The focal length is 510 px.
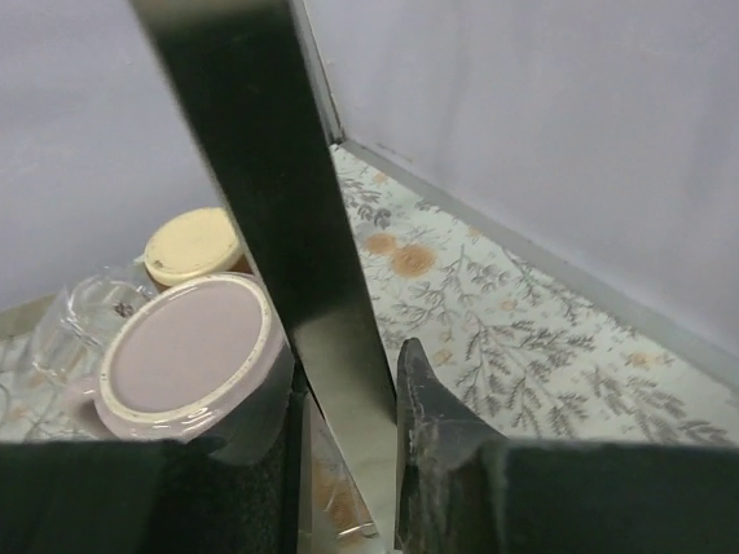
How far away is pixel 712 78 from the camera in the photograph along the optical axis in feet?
0.84

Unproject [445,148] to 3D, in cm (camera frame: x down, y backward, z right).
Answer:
(-12.2, -48.3, 7.2)

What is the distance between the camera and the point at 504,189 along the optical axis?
1.453 ft

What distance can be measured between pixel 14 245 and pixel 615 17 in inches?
21.97

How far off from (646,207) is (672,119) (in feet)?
0.21

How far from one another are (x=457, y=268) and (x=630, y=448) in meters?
0.40

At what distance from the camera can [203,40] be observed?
0.204ft

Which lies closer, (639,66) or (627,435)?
(639,66)

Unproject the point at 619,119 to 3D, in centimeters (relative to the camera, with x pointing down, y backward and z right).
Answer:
(-9.6, -31.1, 15.2)

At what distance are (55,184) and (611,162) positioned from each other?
1.657 feet

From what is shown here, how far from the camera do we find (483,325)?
38.5cm

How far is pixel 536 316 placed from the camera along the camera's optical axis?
1.248 ft

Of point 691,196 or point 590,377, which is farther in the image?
point 590,377

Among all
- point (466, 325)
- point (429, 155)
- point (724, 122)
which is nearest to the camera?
point (724, 122)

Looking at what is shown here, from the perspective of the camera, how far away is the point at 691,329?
34.8 cm

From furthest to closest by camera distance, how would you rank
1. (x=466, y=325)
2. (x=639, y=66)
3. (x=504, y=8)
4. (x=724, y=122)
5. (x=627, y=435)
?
(x=466, y=325), (x=504, y=8), (x=627, y=435), (x=639, y=66), (x=724, y=122)

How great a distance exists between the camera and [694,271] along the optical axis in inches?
12.87

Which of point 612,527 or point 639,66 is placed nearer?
point 612,527

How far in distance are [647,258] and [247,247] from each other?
0.34 metres

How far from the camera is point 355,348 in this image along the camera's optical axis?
0.345 feet

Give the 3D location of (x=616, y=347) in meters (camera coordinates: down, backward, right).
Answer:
(0.049, -0.348, 0.170)

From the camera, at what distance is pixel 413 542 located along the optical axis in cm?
9.2

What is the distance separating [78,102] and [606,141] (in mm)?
466
